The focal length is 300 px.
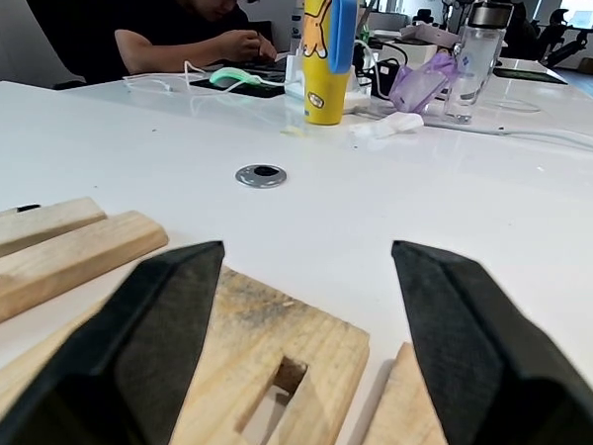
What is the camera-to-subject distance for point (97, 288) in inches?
7.75

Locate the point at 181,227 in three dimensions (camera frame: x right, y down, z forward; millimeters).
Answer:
(-99, 5, 258)

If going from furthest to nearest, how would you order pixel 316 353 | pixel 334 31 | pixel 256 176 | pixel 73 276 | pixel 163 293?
1. pixel 334 31
2. pixel 256 176
3. pixel 73 276
4. pixel 316 353
5. pixel 163 293

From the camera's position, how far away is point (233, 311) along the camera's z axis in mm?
158

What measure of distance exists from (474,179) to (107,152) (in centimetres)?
45.5

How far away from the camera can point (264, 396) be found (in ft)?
0.441

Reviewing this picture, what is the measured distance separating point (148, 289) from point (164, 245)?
18.6cm

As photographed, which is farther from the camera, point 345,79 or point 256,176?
point 345,79

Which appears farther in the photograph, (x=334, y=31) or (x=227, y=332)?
(x=334, y=31)

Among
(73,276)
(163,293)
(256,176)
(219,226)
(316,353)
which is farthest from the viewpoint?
(256,176)

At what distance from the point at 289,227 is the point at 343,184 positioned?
10.9 cm

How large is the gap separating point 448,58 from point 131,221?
605mm

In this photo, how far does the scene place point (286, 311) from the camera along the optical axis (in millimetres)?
159

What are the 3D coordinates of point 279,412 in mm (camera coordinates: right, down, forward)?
(-8, 87, 133)

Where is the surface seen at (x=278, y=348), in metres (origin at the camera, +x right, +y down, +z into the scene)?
(-0.009, 0.060, 0.140)

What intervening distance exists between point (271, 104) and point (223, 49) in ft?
1.346

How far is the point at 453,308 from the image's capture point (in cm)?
6.4

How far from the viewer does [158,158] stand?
376 millimetres

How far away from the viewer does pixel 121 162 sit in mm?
359

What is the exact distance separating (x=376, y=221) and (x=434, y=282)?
214 millimetres

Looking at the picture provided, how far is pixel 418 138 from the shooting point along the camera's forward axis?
0.495 m

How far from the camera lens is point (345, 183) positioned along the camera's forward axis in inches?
13.58

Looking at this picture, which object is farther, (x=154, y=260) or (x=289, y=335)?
(x=289, y=335)
